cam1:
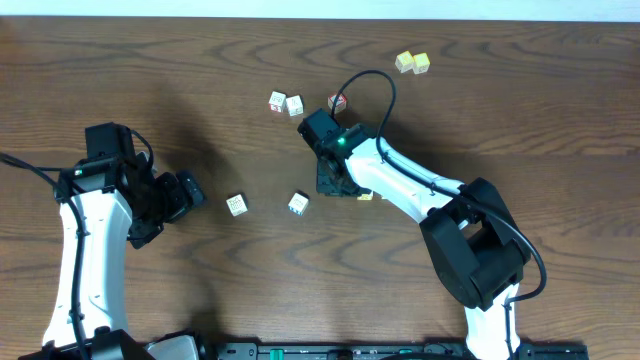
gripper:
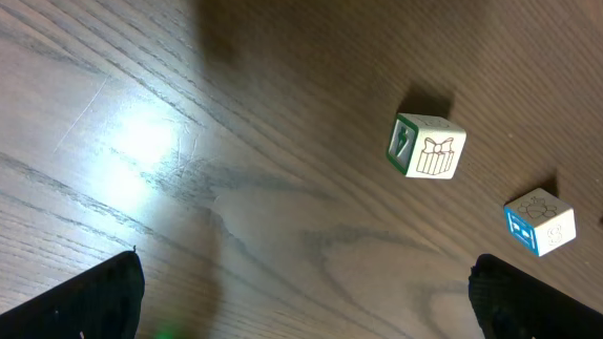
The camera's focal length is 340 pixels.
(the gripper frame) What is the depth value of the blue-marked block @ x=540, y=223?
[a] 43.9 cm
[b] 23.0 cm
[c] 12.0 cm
[b]
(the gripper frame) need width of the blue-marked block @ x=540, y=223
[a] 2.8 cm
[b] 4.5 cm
[b]
